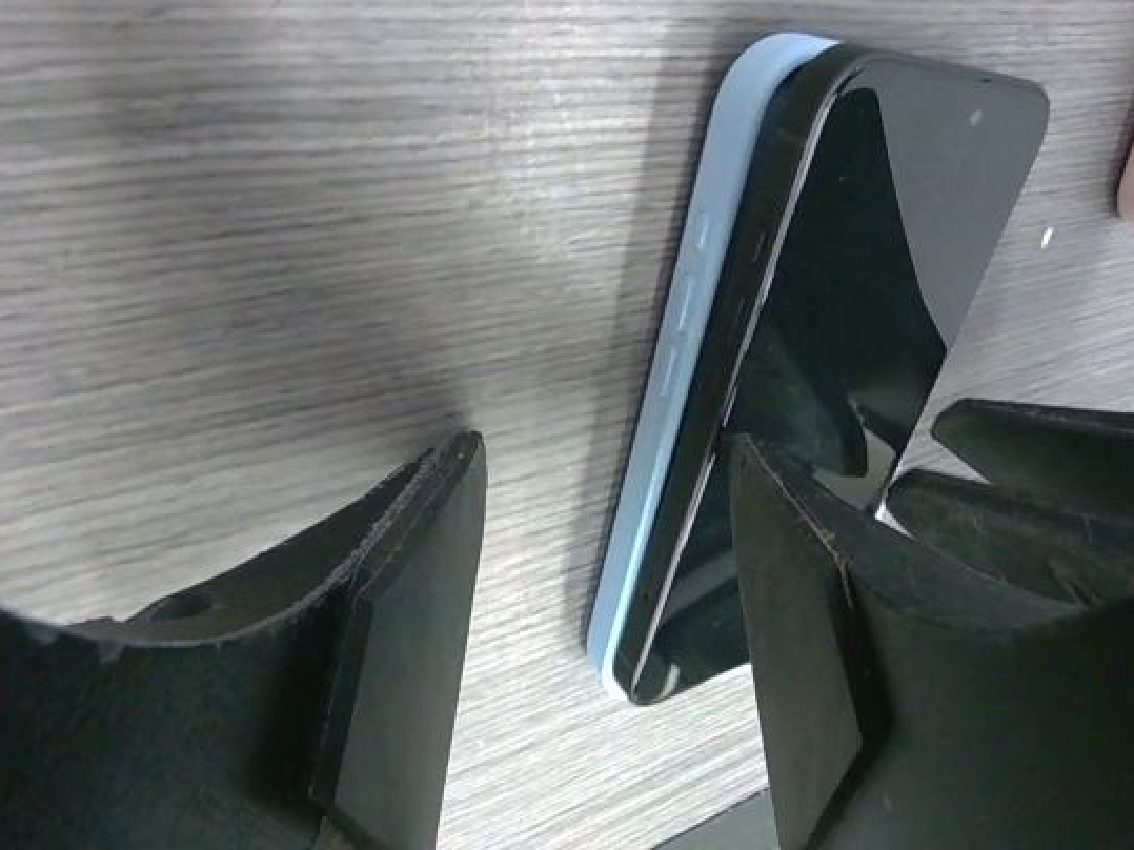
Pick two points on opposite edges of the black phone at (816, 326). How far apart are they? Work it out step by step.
Actual span ~ 15.0 cm
Opposite edges: (652, 702), (932, 62)
Span in pixels = sqrt((932 - 652)**2 + (702 - 62)**2) = 699 px
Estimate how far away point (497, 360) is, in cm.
14.8
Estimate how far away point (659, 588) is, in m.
0.17
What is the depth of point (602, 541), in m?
0.18
